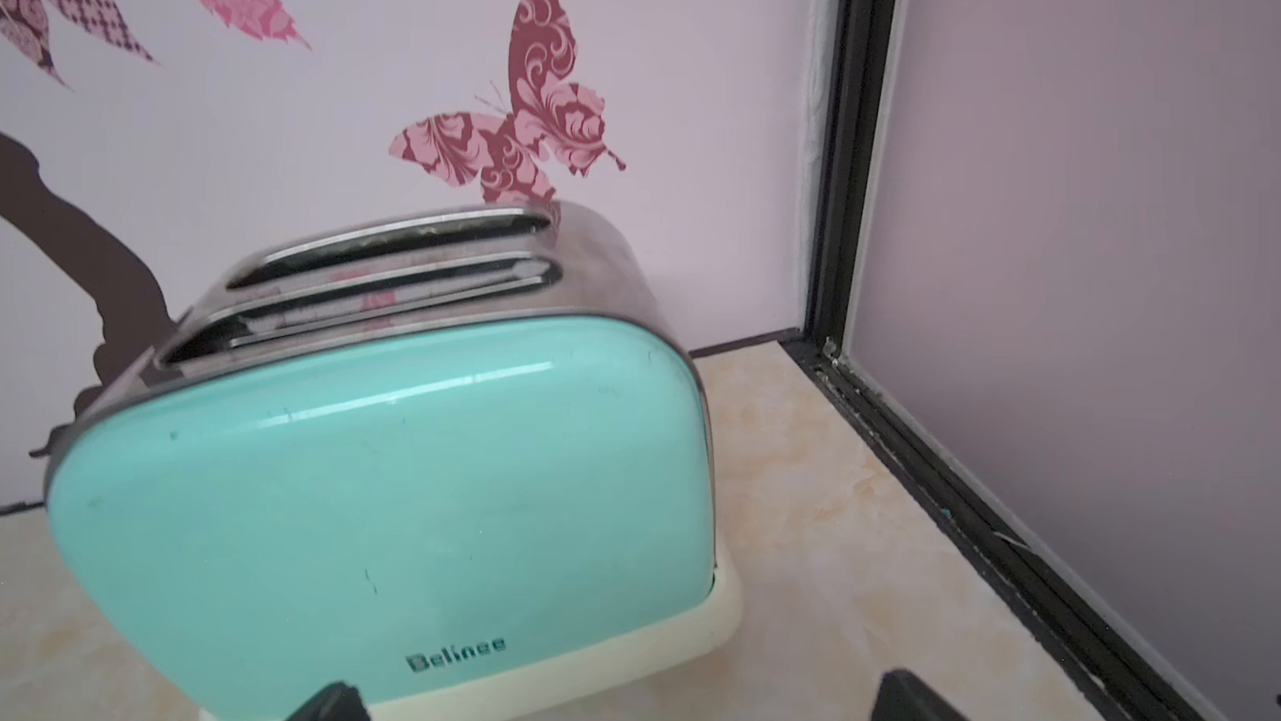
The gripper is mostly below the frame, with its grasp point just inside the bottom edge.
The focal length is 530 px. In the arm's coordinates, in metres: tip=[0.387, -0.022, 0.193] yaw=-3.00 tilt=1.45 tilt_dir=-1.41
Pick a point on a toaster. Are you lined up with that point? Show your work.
Toaster: at (373, 509)
Where the gripper would land if it went straight down: below the picture
Offset right in the picture ≈ -0.098 m
Offset up in the picture ≈ 0.092 m
Picture right, in the arm's axes = (cos(yaw), sin(yaw)) = (cos(-3.00), sin(-3.00)) = (-0.990, -0.141)
Picture up, in the arm's axes = (-sin(yaw), cos(yaw)) = (0.141, -0.990)
Move = offset right · picture right + offset up · picture up = -0.098 · (-0.990, -0.141) + 0.092 · (0.141, -0.990) = (0.110, -0.077) m
Goal = tip + move = (0.387, -0.022) + (0.110, -0.077) = (0.497, -0.099) m
Distance to move = √(0.110² + (-0.077)²) = 0.134 m
Lined up (within 0.02 m)? 0.134 ≥ 0.02, so no
